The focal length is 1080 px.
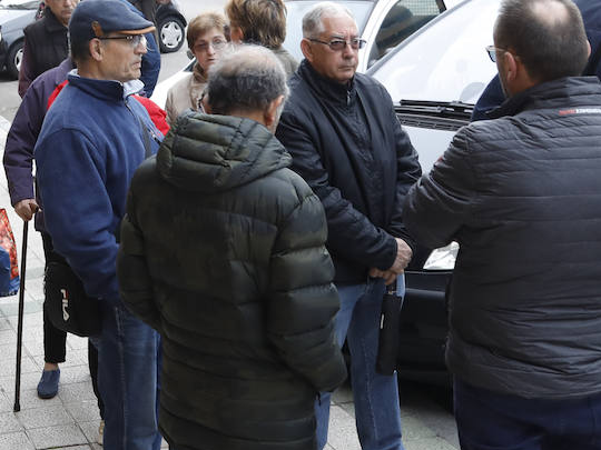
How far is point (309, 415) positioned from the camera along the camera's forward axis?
115 inches

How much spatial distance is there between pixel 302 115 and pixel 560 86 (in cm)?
126

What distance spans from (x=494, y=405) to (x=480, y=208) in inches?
21.0

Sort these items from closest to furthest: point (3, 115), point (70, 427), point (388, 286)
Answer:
1. point (388, 286)
2. point (70, 427)
3. point (3, 115)

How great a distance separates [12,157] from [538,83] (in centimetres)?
302

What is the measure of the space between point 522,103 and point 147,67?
3470 millimetres

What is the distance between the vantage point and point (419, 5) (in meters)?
8.48

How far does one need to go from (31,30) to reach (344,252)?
312 centimetres

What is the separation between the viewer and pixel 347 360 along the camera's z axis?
5.16m

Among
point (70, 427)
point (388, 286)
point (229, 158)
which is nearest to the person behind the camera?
point (229, 158)

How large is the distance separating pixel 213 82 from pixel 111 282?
38.8 inches

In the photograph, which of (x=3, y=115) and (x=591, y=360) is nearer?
(x=591, y=360)

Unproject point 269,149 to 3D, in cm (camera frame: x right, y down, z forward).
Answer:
(-8, -19, 275)

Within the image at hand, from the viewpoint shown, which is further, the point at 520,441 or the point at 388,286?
the point at 388,286

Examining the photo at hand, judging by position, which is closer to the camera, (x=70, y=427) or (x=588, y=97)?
(x=588, y=97)

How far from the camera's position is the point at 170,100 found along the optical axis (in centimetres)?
540

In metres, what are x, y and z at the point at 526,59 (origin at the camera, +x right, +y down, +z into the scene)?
(0.59, -0.43, 2.85)

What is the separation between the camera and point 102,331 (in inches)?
150

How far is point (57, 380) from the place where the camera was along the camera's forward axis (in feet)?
17.8

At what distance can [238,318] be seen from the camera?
2.75 metres

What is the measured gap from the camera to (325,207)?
150 inches

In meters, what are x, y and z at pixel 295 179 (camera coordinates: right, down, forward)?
(-0.01, -0.12, 2.76)

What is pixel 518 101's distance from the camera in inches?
113
